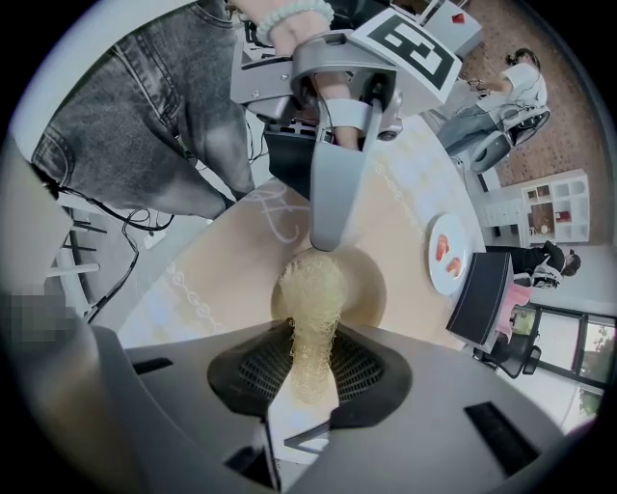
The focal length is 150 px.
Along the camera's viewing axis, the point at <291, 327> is 4 in out.
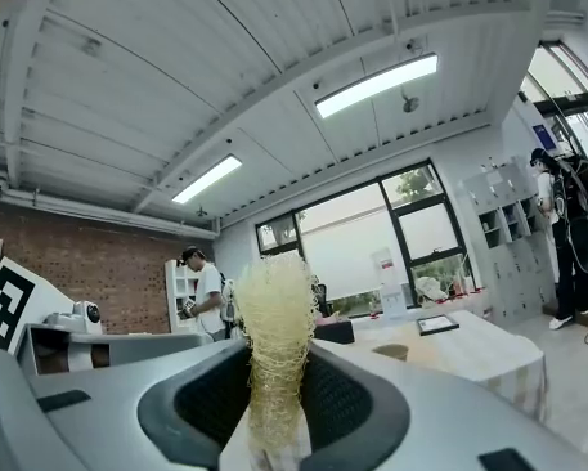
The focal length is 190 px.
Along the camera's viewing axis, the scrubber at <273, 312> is 3 in out.
